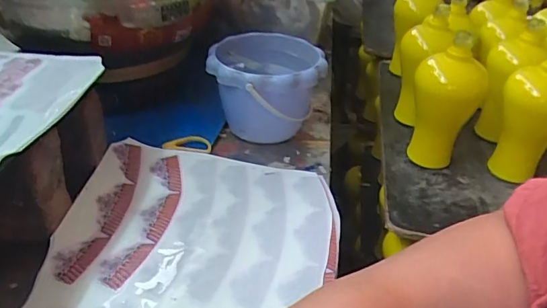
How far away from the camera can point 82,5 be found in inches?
19.91

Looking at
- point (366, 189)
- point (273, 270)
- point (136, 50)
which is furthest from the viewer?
point (366, 189)

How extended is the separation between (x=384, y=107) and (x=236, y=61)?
51.4cm

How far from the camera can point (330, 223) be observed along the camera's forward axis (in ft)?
1.72

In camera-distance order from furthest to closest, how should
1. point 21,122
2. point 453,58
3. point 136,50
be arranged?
point 453,58, point 136,50, point 21,122

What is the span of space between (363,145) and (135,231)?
0.90m

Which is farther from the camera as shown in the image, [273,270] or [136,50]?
[136,50]

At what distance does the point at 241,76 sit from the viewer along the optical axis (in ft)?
1.80

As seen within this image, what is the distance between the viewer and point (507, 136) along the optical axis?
69.9cm

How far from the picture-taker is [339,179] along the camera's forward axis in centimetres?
130.3

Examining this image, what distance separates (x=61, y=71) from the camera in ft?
1.56

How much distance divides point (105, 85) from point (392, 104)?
69.6 cm

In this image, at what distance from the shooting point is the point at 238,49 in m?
0.67

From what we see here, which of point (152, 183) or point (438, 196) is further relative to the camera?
point (438, 196)

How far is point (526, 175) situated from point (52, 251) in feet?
2.20

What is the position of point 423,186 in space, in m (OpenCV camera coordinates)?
(0.231, 0.050, 0.722)

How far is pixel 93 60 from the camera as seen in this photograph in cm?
49.1

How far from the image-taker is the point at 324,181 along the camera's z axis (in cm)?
57.9

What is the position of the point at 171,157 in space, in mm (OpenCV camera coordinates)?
(-127, 5, 583)

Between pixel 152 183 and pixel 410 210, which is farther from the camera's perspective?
pixel 410 210

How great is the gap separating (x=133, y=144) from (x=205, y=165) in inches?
3.62

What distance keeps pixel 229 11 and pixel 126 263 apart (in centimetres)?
48.1

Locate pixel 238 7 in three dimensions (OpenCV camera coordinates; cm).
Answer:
(-5.7, -24.3, 77.3)
